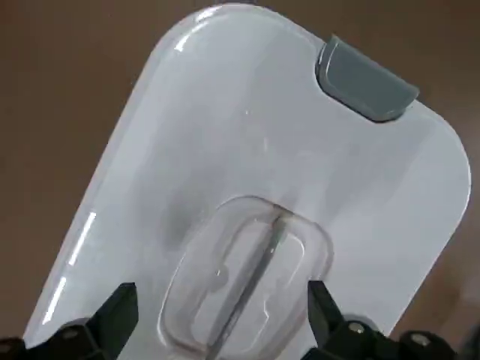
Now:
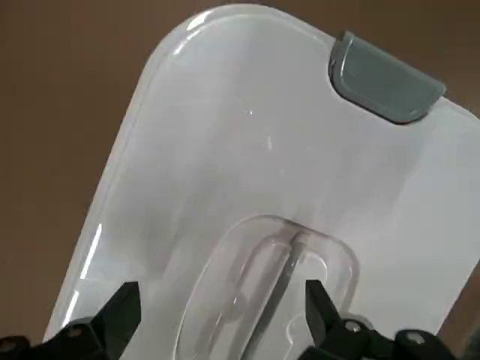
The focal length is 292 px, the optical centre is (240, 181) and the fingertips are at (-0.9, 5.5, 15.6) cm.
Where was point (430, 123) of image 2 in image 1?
[405, 124]
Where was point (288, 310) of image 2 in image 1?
[267, 285]
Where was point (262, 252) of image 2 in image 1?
[245, 229]
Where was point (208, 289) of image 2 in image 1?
[194, 262]
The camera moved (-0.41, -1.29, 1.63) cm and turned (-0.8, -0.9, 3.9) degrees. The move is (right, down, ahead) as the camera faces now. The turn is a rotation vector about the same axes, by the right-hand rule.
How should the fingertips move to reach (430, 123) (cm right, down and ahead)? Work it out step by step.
Match in image 1: (405, 124)
Lens distortion: small
Corrected for the turn = (405, 124) rotated by (0.8, 0.9, -3.9) degrees = (407, 108)
Parallax in x = 407 - 430 = -23 px
Pixels from centre = 407 - 240 = 167 px
Depth = (focal length * move right - pixels from centre * move ahead) / parallax = (292 * (-0.41) - 167 * 1.63) / (-23) = (-119.72 - 272.21) / (-23) = -391.93 / (-23) = 17.0 cm
Right of the camera = (x - centre x) * depth / focal length = (430 - 240) * 17.0 / 292 = 11.1 cm
Down from the camera = (y - centre y) * depth / focal length = (123 - 181) * 17.0 / 292 = -3.4 cm
Offset = (right, down, depth) - fingertips = (11.1, -3.4, 17.0) - (-0.9, 5.5, 15.6) = (12.0, -8.9, 1.4) cm
Between the fingers? no
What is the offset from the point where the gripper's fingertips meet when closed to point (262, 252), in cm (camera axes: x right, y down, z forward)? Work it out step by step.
Match in image 1: (245, 229)
Lens distortion: small
Corrected for the turn = (245, 229) rotated by (0.8, 0.9, -3.9) degrees = (253, 224)
Parallax in y = 224 - 252 = -28 px
Pixels from centre = 224 - 181 = 43 px
Depth = (focal length * move down - pixels from centre * move ahead) / parallax = (292 * (-1.29) - 43 * 1.63) / (-28) = (-376.68 - 70.09) / (-28) = -446.77 / (-28) = 16.0 cm
Right of the camera = (x - centre x) * depth / focal length = (262 - 240) * 16.0 / 292 = 1.2 cm
Down from the camera = (y - centre y) * depth / focal length = (252 - 181) * 16.0 / 292 = 3.9 cm
Offset = (right, down, depth) - fingertips = (1.2, 3.9, 16.0) - (-0.9, 5.5, 15.6) = (2.1, -1.6, 0.4) cm
Between the fingers? maybe
